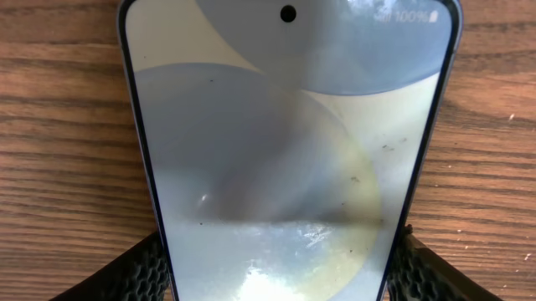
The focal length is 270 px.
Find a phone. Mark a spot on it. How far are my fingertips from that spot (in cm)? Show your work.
Where the fingertips would meet: at (265, 247), depth: about 9.5 cm
Phone: at (287, 88), depth: about 6.3 cm
Ahead = object depth - fingertip depth = 6.3 - 9.5 = -3.2 cm
Right of the fingertips: about 0.5 cm
Down from the fingertips: about -4.8 cm
Straight-line distance = sqrt(ahead^2 + right^2 + down^2) = sqrt((-3.2)^2 + 0.5^2 + (-4.8)^2) = 5.8 cm
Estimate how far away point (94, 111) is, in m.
0.076
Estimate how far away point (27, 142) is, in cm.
8.0
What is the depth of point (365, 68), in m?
0.061
